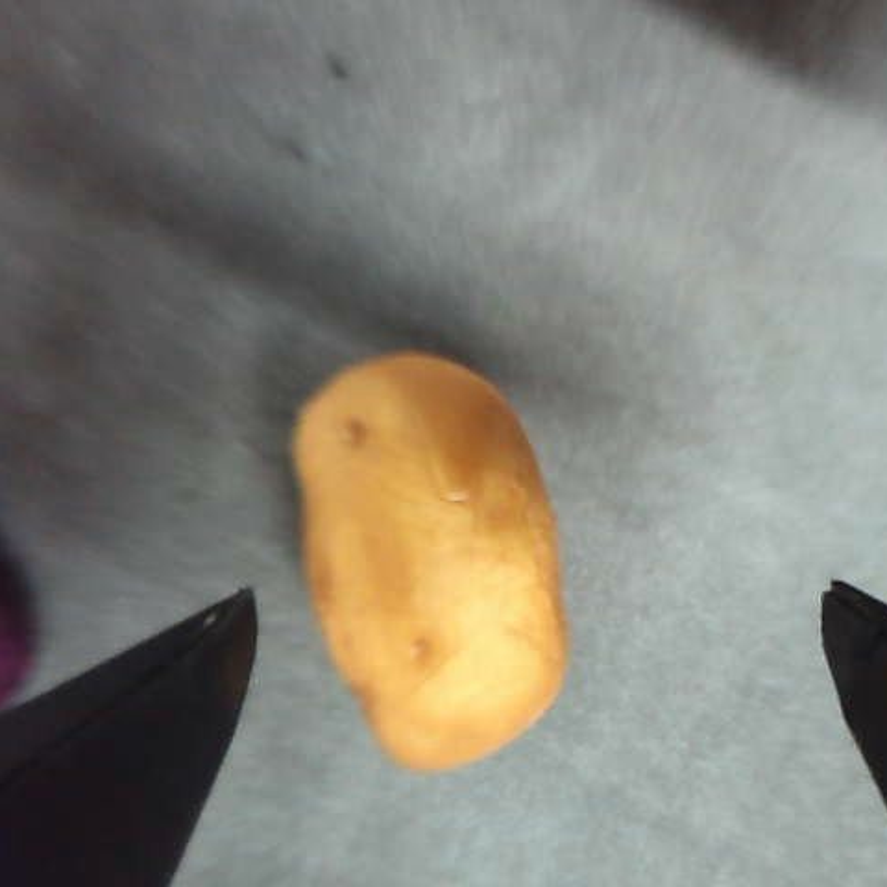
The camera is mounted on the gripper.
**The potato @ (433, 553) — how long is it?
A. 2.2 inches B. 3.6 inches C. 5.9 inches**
B

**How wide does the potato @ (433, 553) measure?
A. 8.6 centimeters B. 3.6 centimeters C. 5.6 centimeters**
C

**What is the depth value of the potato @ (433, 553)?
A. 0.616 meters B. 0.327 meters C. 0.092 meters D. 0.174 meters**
D

